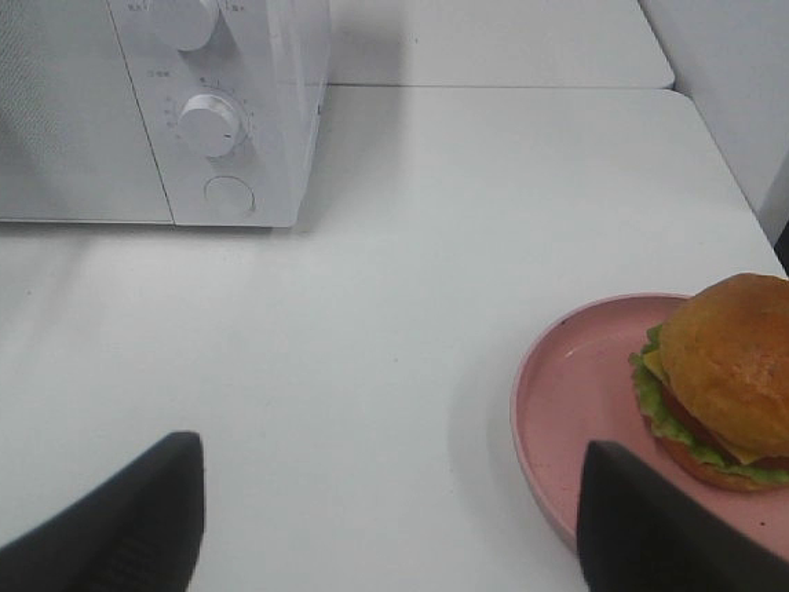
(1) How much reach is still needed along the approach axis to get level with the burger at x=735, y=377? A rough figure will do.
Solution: 19 cm
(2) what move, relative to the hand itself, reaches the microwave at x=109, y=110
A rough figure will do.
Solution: left 17 cm; up 3 cm; forward 35 cm
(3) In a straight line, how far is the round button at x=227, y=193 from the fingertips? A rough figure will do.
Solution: 40 cm
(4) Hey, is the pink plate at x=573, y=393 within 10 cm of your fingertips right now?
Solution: no
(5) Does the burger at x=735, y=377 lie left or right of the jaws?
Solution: right
